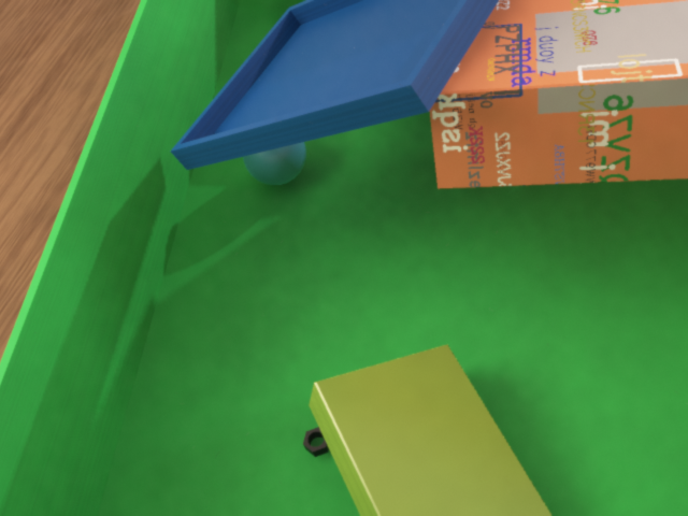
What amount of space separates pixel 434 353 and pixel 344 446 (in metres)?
0.075

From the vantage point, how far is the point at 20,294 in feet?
1.903

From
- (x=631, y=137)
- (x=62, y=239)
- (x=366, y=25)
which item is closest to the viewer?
(x=631, y=137)

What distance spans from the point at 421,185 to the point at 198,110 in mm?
182

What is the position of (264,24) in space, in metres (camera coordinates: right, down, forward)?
(-0.065, -0.193, 0.710)

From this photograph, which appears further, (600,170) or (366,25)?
(366,25)

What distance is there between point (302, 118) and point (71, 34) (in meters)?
0.436

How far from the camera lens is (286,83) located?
19.47 inches

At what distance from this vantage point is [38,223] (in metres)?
0.620

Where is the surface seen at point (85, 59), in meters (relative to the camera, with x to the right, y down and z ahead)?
(-0.222, -0.170, 0.735)

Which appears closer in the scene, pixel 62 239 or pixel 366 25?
pixel 62 239

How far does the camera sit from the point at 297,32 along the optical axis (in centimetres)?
55.3

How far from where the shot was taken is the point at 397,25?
1.493 ft

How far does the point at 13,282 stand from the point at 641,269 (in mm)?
407

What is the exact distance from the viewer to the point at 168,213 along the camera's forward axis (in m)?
0.572

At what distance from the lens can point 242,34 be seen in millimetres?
707

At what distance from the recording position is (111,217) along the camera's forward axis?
0.493 meters
